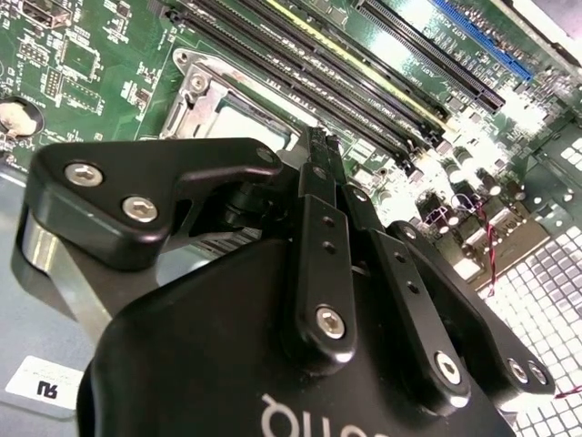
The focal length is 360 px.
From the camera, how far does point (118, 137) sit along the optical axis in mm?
212

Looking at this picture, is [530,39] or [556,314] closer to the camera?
[530,39]

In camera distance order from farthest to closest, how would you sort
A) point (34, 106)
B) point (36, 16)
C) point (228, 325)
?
1. point (34, 106)
2. point (36, 16)
3. point (228, 325)

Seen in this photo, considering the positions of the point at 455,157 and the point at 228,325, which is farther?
the point at 455,157

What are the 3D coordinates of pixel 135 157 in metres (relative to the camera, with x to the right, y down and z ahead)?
(-0.037, -0.014, 0.086)

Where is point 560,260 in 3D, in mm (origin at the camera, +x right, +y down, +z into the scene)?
(142, 23, 186)

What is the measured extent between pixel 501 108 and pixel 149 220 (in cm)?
19.5

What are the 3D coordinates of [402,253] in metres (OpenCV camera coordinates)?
(0.033, 0.010, 0.104)

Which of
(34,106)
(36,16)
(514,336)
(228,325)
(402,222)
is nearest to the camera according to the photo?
(228,325)

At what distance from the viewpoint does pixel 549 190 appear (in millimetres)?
200

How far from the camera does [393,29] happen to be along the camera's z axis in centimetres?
16.8

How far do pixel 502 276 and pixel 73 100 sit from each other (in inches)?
10.51

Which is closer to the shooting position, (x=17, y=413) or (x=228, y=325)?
(x=228, y=325)

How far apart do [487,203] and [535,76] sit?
0.079 metres

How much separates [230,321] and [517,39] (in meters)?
0.133

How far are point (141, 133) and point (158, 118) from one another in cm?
1.5

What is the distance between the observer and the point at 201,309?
67mm

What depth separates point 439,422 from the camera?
0.227 ft

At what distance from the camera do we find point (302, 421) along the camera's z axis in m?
0.058

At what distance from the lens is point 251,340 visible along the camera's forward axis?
0.066 m

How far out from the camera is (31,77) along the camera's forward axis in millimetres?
193

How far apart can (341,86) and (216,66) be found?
0.065 meters

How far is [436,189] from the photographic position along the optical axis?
0.736 feet
